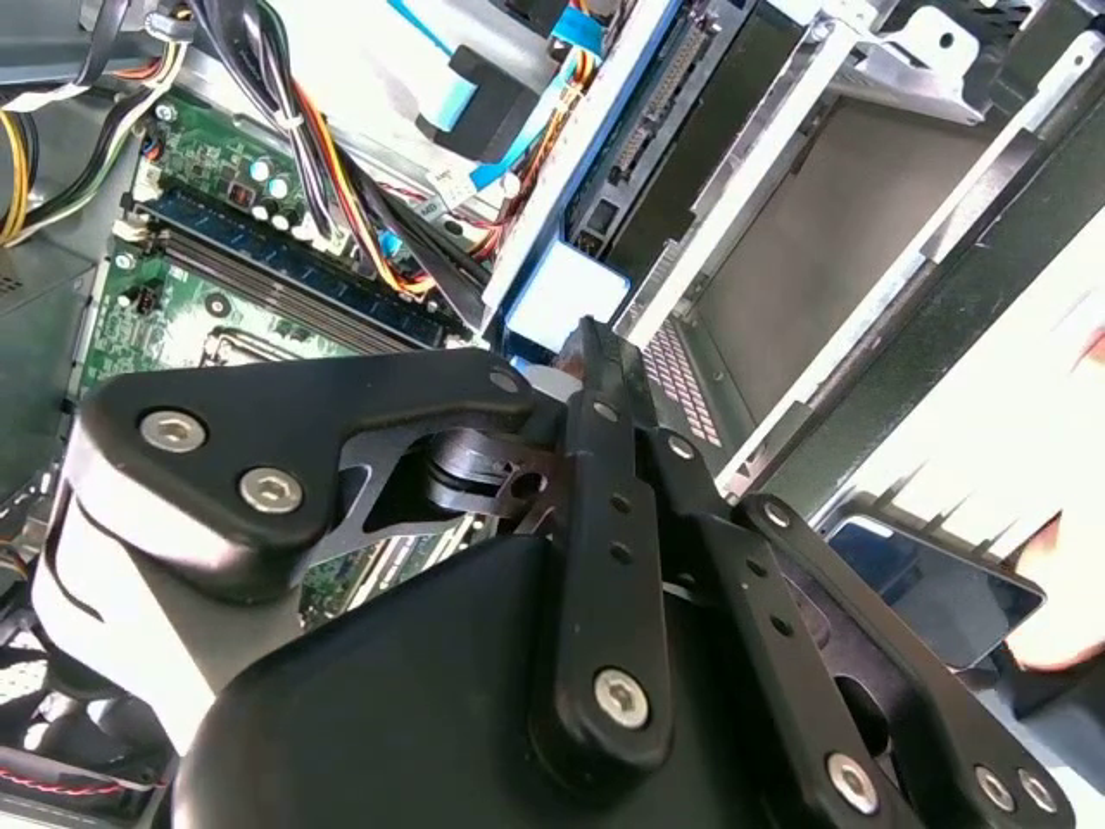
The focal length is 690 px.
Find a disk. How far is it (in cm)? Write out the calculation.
Location: (560, 292)
Edge pixels: (540, 346), (593, 259)
Span in pixels = √((593 − 540)² + (346 − 259)²) = 102 px
True span ≈ 2.7 cm
Distance from the camera = focal length × true span / span in pixels = 690 × 2.7 / 102 = 18.3 cm
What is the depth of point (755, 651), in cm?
7.9
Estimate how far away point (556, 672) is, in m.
0.063
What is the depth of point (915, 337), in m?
0.161
